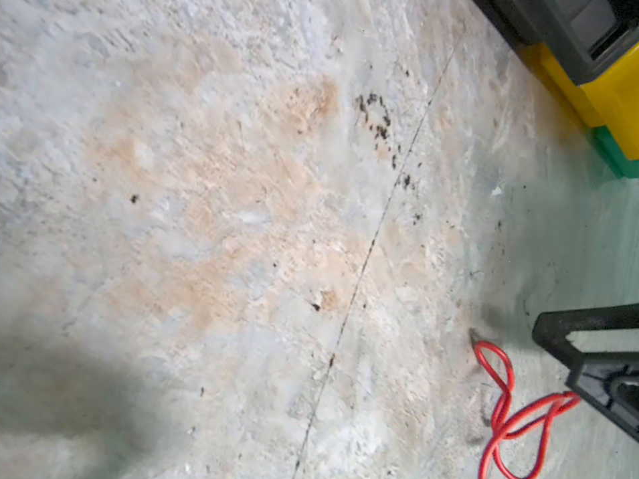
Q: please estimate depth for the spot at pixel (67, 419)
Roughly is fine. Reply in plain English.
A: The spot at pixel (67, 419) appears at a camera distance of 9cm.
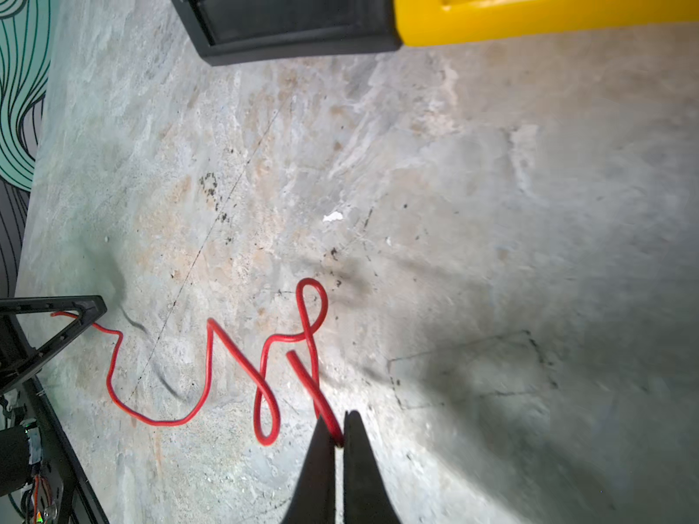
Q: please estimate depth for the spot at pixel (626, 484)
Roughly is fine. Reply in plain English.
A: The spot at pixel (626, 484) appears at a camera distance of 9cm.
